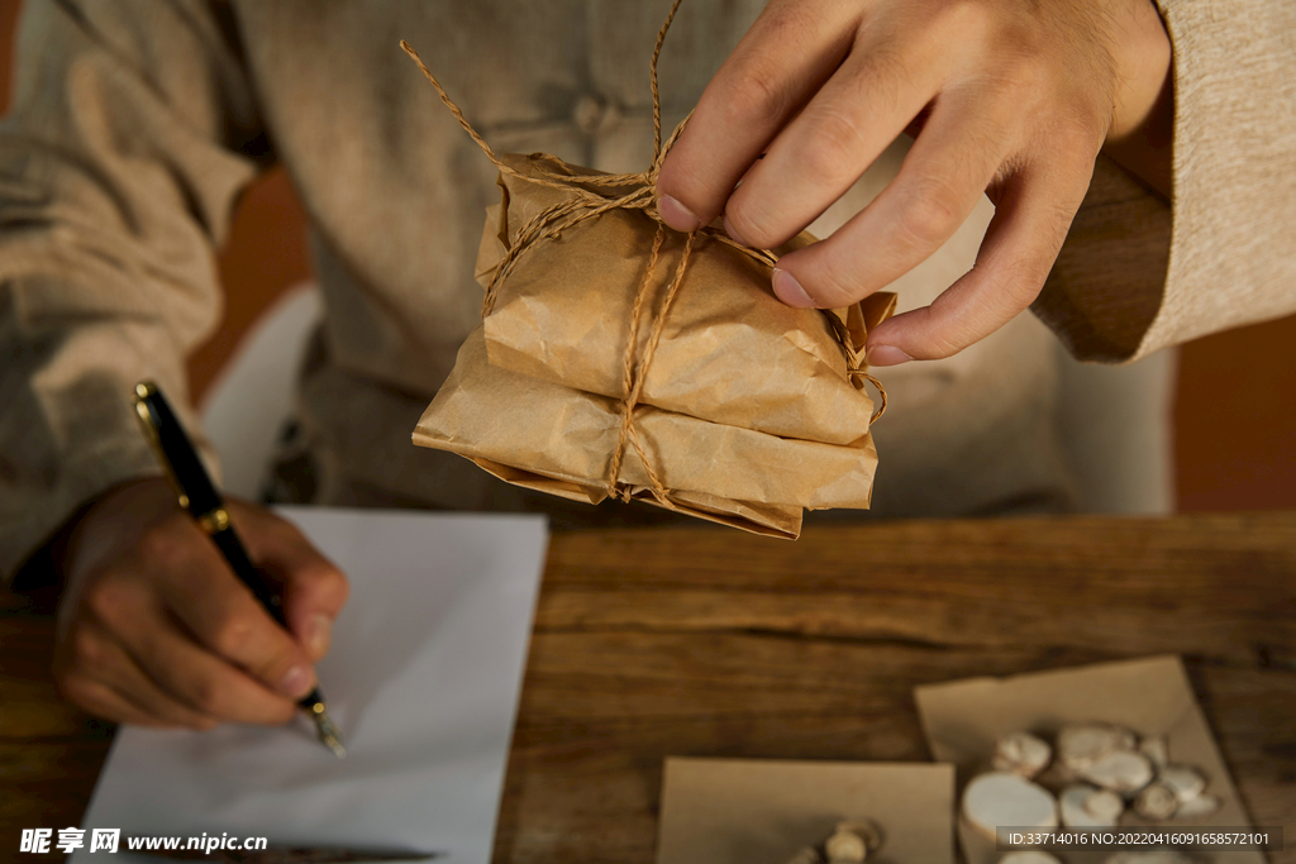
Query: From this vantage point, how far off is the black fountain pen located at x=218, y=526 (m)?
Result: ~0.346 metres
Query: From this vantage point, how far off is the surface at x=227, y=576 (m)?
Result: ~0.354 metres
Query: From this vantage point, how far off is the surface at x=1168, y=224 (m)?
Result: ~0.270 metres
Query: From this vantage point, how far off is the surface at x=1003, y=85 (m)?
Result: ~0.226 metres
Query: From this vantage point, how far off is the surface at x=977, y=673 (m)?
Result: ~0.348 metres
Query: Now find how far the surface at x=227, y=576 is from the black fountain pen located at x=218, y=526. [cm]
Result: ~1.8 centimetres
